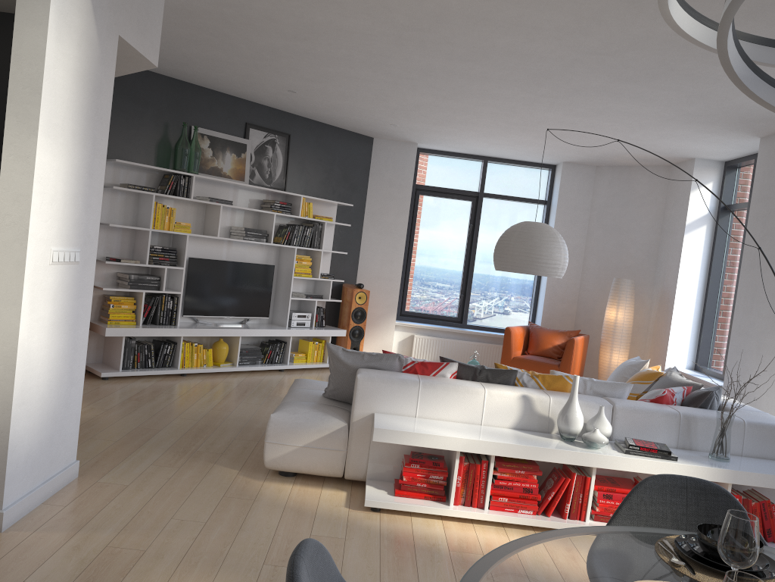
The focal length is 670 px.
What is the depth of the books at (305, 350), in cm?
815.9
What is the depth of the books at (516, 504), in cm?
399.2
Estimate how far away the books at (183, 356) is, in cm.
694.0
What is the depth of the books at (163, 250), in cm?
679.1
